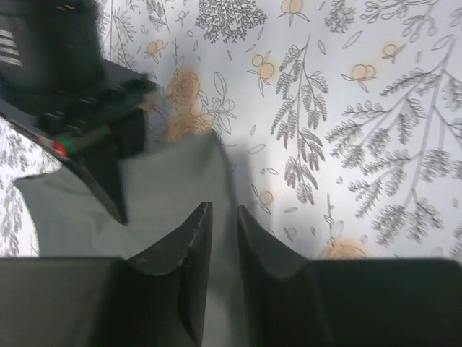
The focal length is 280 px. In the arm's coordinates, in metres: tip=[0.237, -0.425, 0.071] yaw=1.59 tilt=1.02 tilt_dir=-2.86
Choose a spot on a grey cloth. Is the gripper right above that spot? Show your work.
Grey cloth: pixel (169, 180)
Where the gripper would land: (253, 208)
Offset right in the picture ≈ -0.054 m
Offset up in the picture ≈ 0.019 m
Picture right, in the arm's axes = (cos(yaw), sin(yaw)) = (cos(1.59), sin(1.59)) = (-0.019, 1.000)
Picture up, in the arm's axes = (-sin(yaw), cos(yaw)) = (-1.000, -0.019)
Move = offset right × picture right + offset up × picture up = -0.054 × (-0.019, 1.000) + 0.019 × (-1.000, -0.019) = (-0.018, -0.054) m
New position = tip + move = (0.237, -0.425) + (-0.018, -0.054) = (0.219, -0.479) m
Distance to move = √((-0.018)² + (-0.054)²) = 0.057 m
Lined up (within 0.02 m)? 0.057 ≥ 0.02, so no
